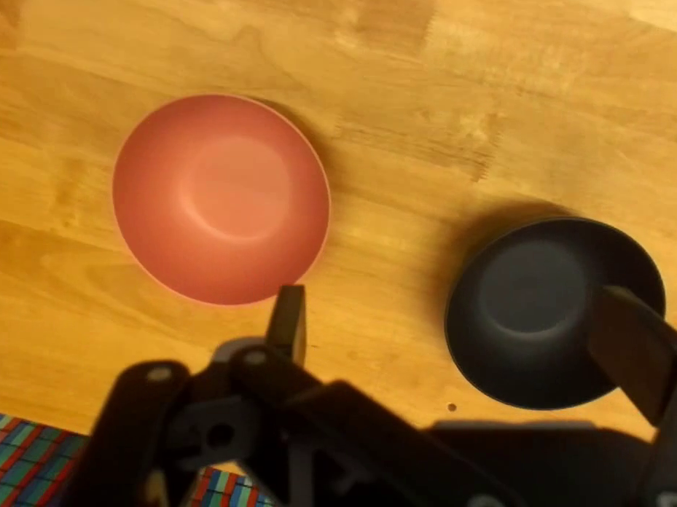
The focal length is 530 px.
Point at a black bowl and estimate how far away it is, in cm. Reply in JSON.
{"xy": [529, 283], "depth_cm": 48.1}
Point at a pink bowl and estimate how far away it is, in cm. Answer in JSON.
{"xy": [221, 191], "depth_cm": 46.9}
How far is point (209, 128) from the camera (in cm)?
44.0
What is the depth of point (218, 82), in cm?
44.3
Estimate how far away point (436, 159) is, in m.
0.454
